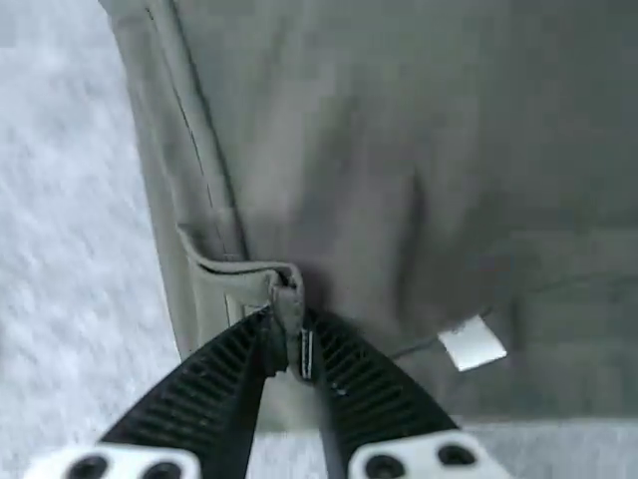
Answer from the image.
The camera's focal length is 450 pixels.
Query: which is nearer, the spot at (159, 218) or the spot at (166, 372)
Result: The spot at (159, 218)
Query: How far from the spot at (105, 115) is the spot at (166, 372)? Use centimetres.
Result: 10.1 cm
Query: What's the camera depth reading for the spot at (105, 115)? Use centimetres.
Result: 14.5 cm
